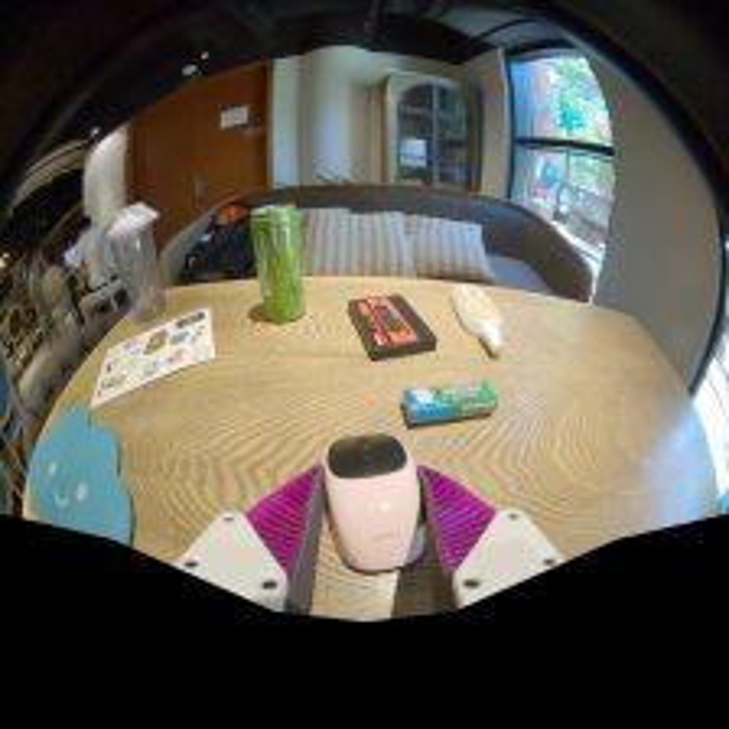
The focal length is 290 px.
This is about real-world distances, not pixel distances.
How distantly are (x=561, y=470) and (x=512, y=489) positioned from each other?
0.190 feet

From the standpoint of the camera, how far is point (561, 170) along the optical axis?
1.110m

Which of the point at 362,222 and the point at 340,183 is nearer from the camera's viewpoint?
the point at 362,222

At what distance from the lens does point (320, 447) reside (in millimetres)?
223

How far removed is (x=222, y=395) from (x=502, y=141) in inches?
94.06

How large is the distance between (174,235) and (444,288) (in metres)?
3.182

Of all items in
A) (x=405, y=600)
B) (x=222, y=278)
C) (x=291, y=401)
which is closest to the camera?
(x=405, y=600)

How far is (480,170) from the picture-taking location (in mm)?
1864

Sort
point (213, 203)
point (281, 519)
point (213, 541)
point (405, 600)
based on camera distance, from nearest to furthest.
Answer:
1. point (213, 541)
2. point (281, 519)
3. point (405, 600)
4. point (213, 203)

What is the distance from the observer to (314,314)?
384 mm

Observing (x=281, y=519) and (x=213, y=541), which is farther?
(x=281, y=519)

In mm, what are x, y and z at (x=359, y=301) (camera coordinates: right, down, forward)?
(-7, -85, 381)

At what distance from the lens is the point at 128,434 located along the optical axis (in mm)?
214

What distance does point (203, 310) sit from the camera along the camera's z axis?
15.97 inches

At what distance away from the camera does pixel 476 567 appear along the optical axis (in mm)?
66

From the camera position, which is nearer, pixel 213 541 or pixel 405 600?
pixel 213 541

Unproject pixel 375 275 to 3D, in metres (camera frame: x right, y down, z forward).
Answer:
(0.039, -0.322, 1.000)

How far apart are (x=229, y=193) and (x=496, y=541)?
3110 mm

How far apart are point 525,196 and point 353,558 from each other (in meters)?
2.331

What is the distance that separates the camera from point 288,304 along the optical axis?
1.158 ft

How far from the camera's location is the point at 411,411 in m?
0.231

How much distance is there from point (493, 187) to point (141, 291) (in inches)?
93.11

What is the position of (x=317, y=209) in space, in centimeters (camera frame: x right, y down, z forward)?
(-21.6, -69.7, 114.5)
